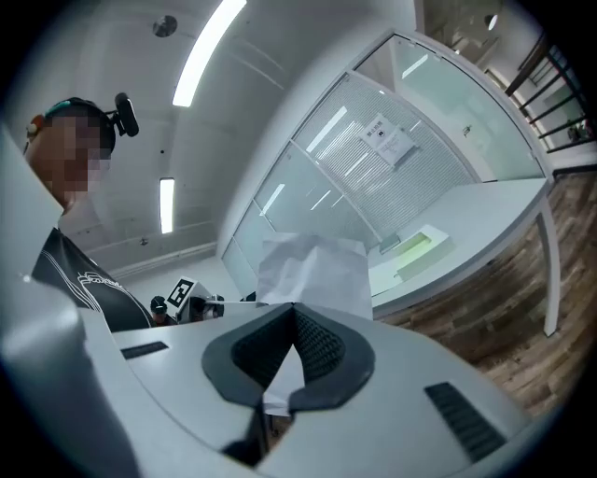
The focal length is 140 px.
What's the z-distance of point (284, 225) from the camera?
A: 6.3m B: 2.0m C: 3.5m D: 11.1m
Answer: B
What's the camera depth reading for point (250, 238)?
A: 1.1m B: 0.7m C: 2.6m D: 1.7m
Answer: C
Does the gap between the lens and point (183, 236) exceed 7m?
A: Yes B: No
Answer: B
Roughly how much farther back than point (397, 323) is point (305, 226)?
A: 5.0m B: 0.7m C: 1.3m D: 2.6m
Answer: B
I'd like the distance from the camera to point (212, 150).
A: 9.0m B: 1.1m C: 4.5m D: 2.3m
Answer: D
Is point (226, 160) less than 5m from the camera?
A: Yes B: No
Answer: A
